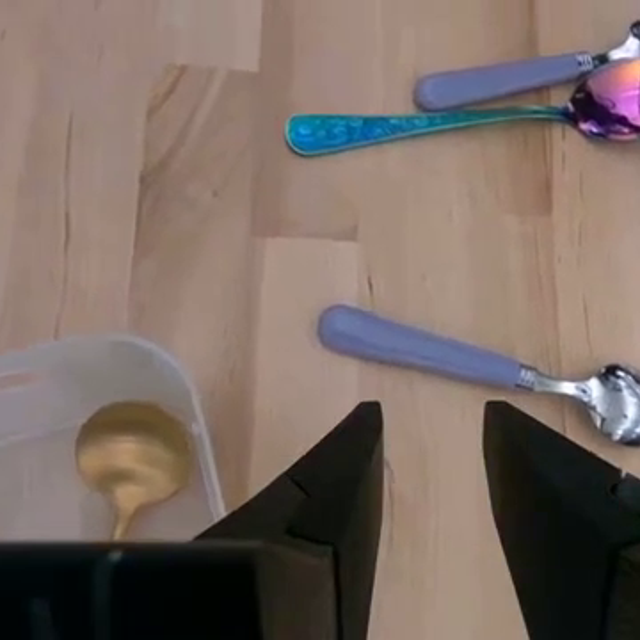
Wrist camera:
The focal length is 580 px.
Operator: If the image were mirrored left to right before planning, on which side, left or right, would the lilac handle appear?
Robot: left
Operator: If the iridescent teal-handled spoon at pixel (500, 109) were slid right in the camera's view with the gripper held still, would the two get closer?
Robot: no
Operator: Counting the gold spoon at pixel (128, 452) and the lilac handle, how many lie further left in the image than the lilac handle: one or none?
Robot: one
Operator: If this photo were flipped horizontally, left to right, would the iridescent teal-handled spoon at pixel (500, 109) be on the left or right side of the gold spoon at pixel (128, 452)?
Robot: left
Operator: Cropping slivers off the image's upper edge, which object is lost sooner, the iridescent teal-handled spoon at pixel (500, 109) or the gold spoon at pixel (128, 452)?
Robot: the iridescent teal-handled spoon
